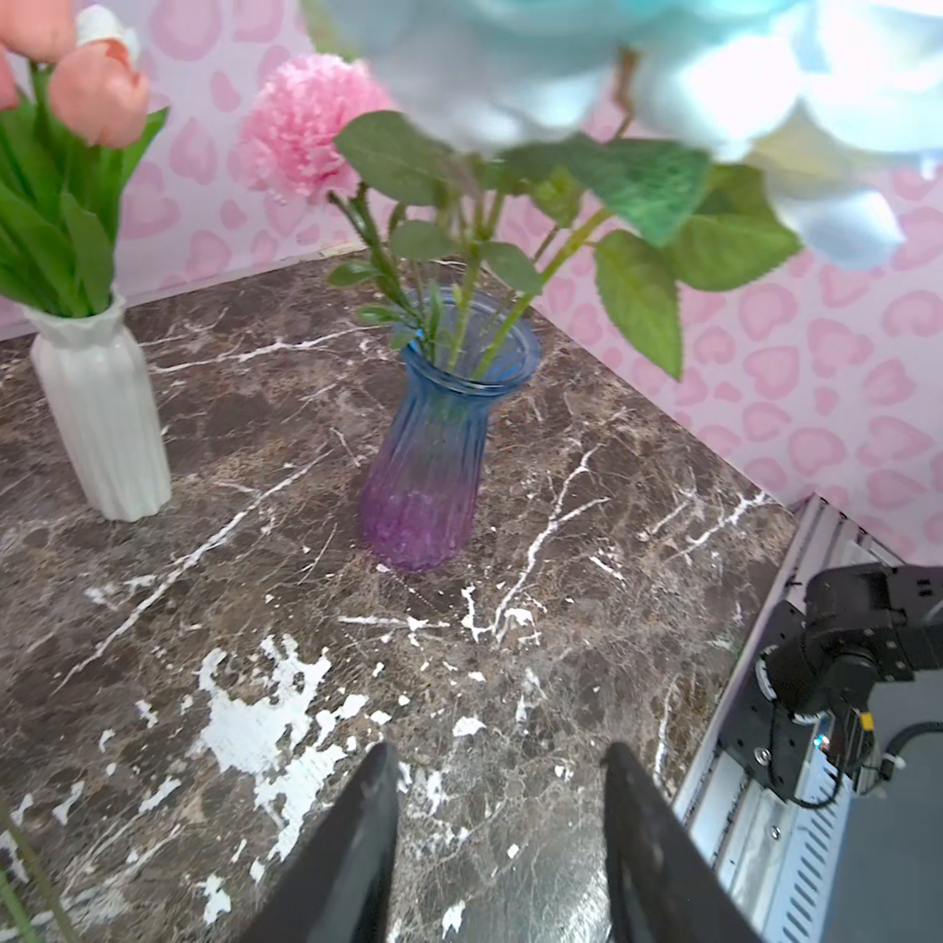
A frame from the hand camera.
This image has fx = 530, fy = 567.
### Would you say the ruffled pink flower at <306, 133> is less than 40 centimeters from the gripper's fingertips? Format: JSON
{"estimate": true}

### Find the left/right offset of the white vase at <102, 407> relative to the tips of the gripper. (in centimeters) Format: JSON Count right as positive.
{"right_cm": -26.3}

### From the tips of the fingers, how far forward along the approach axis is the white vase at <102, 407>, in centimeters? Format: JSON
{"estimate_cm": 26.8}

